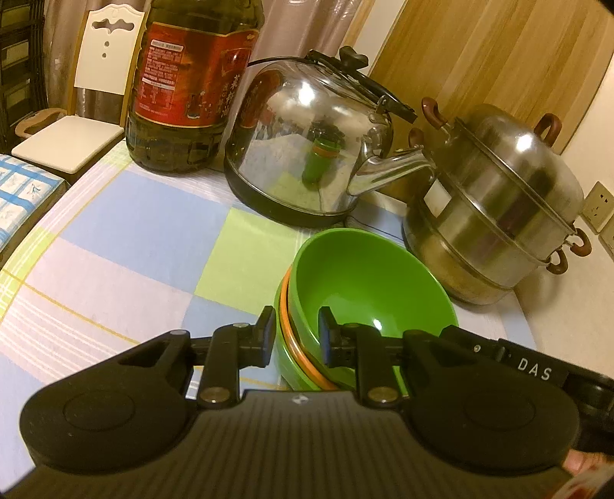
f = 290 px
> How far off is the spot at pixel (60, 330) from whoever took this picture in centimetres?
18.0 centimetres
> Which lies at a shorter distance from the camera: the green bowl at (365, 284) or the white chair at (77, 127)?
the green bowl
> Depth estimate for the spot at pixel (197, 144), please. I need it in centimetres.
36.5 centimetres
